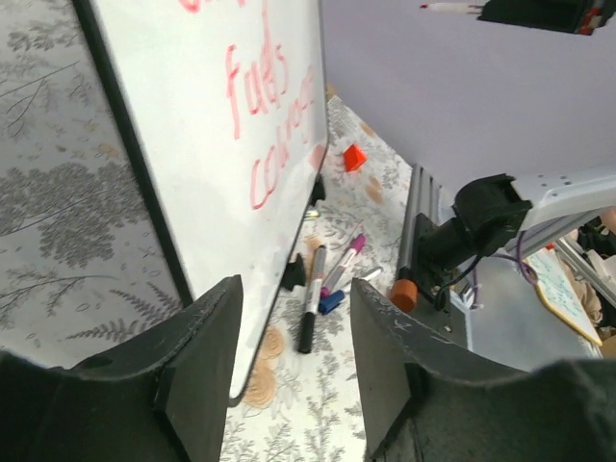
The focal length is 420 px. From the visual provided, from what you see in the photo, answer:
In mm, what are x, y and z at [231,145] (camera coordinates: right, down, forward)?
(-44, -49, 238)

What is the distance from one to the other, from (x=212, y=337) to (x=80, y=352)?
192 mm

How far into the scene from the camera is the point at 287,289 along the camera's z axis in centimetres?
38.9

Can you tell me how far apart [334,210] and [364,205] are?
0.082m

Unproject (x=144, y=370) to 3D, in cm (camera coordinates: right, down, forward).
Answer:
(-2.5, 2.1, 6.3)

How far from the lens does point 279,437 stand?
0.953 feet

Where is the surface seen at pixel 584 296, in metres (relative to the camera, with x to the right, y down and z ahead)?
(0.861, 0.205, 1.292)

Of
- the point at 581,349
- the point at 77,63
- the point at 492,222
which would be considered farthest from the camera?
the point at 581,349

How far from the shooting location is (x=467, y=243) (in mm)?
564

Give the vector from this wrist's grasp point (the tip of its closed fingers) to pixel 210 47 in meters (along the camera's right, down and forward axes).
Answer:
(-0.044, -0.113, 0.059)

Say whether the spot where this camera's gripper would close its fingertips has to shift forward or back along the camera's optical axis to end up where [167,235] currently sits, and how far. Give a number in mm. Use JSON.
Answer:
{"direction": "forward", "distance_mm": 25}

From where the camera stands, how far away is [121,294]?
0.279 meters

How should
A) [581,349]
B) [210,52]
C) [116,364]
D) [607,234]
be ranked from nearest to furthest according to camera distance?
[116,364]
[210,52]
[581,349]
[607,234]

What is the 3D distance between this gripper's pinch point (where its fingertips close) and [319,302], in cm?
25.5

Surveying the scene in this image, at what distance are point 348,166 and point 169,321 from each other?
1.845ft

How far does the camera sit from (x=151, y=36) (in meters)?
0.158

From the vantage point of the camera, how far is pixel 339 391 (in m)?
0.354

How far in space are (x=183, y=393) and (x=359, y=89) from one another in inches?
32.88

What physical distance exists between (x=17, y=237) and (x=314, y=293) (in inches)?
9.57

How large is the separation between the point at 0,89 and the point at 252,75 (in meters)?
0.208

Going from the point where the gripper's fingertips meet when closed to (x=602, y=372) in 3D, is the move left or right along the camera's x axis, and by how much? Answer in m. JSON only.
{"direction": "right", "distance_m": 0.029}

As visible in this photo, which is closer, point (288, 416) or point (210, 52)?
point (210, 52)

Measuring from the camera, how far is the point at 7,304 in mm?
230

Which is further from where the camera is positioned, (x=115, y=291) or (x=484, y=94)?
(x=484, y=94)

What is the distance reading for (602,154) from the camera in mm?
798

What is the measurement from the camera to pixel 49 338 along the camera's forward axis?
0.233 m

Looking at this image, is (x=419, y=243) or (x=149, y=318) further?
(x=419, y=243)
